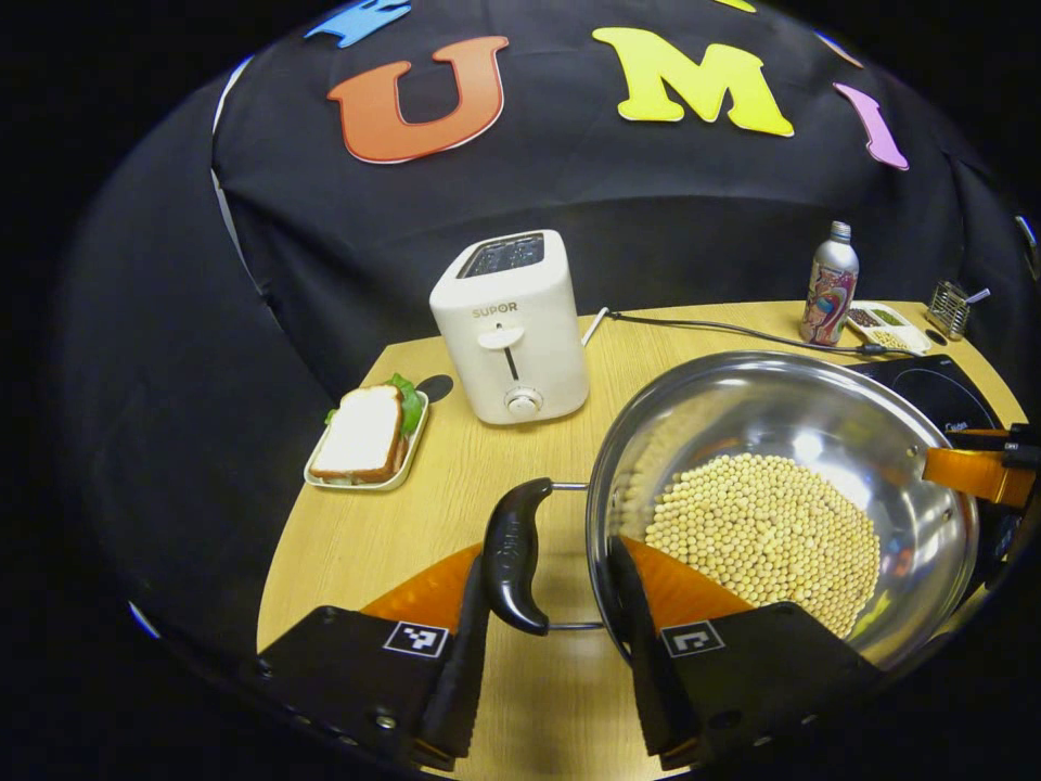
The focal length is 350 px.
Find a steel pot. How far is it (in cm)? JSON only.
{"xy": [795, 418], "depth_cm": 21.8}
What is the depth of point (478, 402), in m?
0.317
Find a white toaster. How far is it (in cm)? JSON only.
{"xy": [513, 324], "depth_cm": 25.9}
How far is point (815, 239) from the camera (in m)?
0.507
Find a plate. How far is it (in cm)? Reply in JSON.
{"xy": [383, 486], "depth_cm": 27.3}
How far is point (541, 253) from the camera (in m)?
0.305
